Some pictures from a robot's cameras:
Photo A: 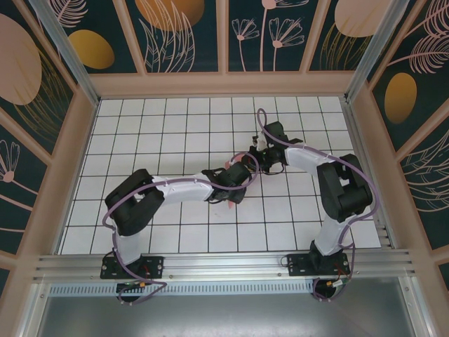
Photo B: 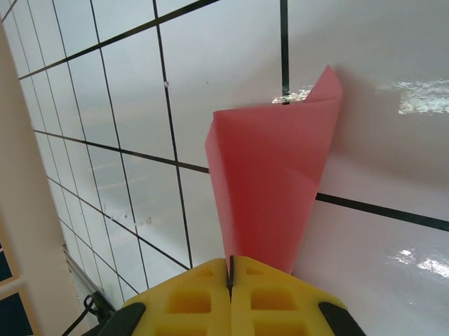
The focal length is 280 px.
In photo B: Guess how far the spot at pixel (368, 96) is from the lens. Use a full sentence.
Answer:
As far as I can tell, the spot at pixel (368, 96) is 10.6 centimeters from the camera.
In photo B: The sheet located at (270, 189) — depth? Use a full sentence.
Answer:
In camera coordinates, the sheet located at (270, 189) has a depth of 13.6 centimeters.
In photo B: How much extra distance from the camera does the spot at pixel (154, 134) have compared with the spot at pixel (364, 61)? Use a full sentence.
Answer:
The depth offset of the spot at pixel (154, 134) relative to the spot at pixel (364, 61) is 12.3 centimeters.
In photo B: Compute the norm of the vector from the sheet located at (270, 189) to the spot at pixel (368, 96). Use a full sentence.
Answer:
The distance of the sheet located at (270, 189) from the spot at pixel (368, 96) is about 5.9 centimeters.
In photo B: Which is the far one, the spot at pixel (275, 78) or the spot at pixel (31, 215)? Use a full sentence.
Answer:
As for the spot at pixel (275, 78) and the spot at pixel (31, 215), the farther away is the spot at pixel (31, 215).
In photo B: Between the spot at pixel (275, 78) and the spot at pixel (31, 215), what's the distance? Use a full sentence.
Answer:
distance from the spot at pixel (275, 78) to the spot at pixel (31, 215) is roughly 68.8 centimeters
